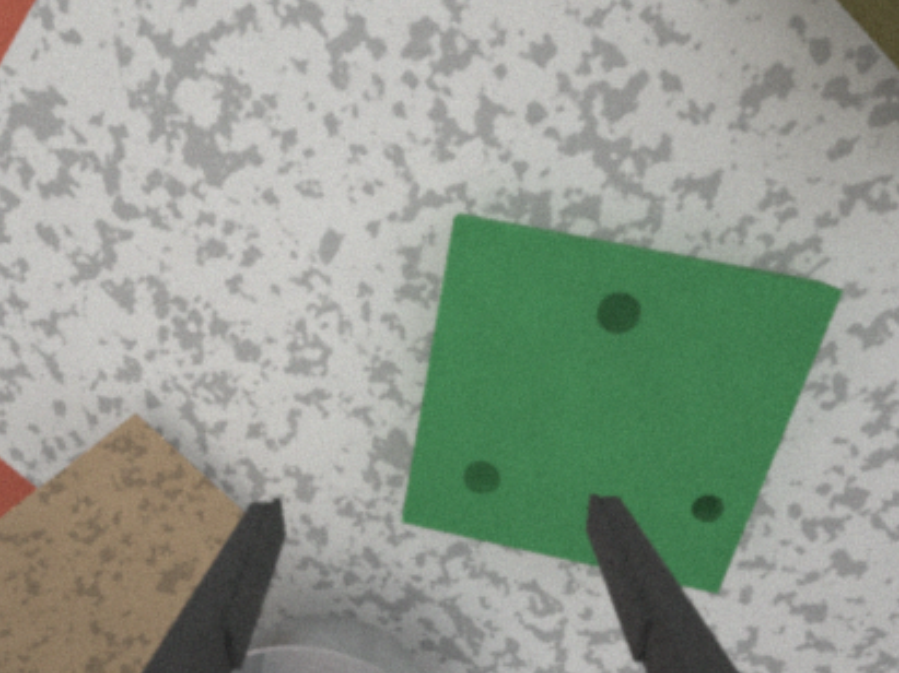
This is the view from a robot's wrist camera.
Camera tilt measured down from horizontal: 73°
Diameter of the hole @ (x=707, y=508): 0.9 cm
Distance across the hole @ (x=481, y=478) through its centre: 1.1 cm
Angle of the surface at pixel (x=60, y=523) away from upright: 25°
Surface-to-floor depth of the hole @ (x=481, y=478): 0.6 cm
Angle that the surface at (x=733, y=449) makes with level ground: 0°
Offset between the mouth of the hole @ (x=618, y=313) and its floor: 0.8 cm
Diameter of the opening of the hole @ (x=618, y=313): 1.1 cm
